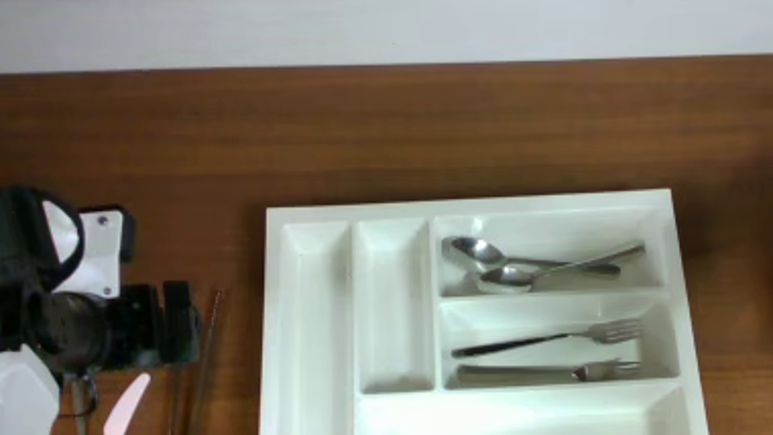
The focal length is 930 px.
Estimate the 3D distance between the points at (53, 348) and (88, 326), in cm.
9.0
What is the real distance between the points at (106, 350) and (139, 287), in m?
0.057
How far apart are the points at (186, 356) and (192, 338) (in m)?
0.015
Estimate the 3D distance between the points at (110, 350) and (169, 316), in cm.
5.8
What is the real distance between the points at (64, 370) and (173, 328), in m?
0.164
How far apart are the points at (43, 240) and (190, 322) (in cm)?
13.7
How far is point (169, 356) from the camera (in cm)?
73.8
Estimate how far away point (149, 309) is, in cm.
71.7
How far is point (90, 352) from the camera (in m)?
0.666
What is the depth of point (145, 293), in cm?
71.7
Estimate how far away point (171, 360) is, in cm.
73.8
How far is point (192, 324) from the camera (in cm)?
73.9
